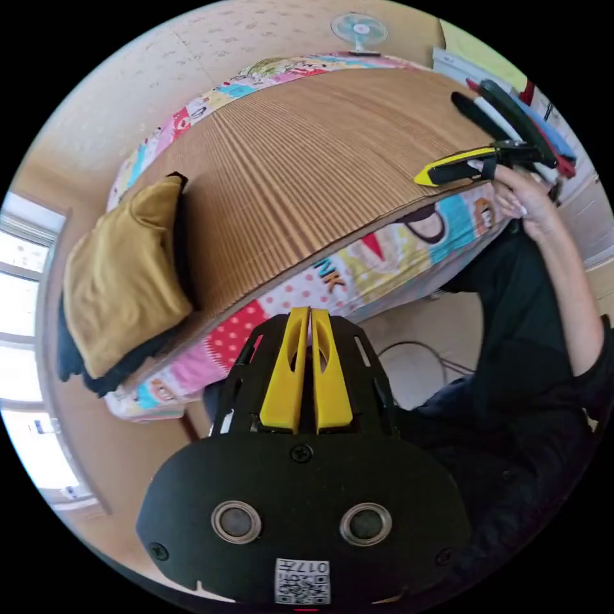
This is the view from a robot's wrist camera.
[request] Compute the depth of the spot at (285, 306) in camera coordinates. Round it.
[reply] 24 cm
